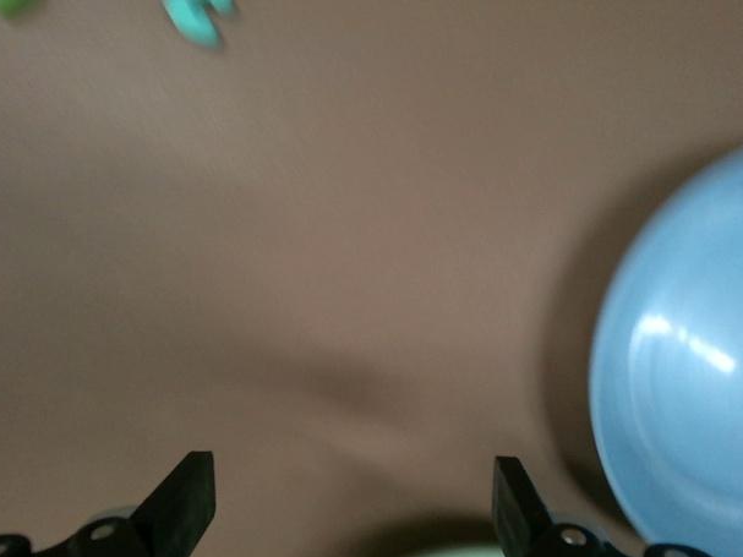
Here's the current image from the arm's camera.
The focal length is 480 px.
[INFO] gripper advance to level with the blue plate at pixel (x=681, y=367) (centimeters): 5.3
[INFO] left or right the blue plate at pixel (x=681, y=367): right
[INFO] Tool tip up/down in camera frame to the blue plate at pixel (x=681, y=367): up
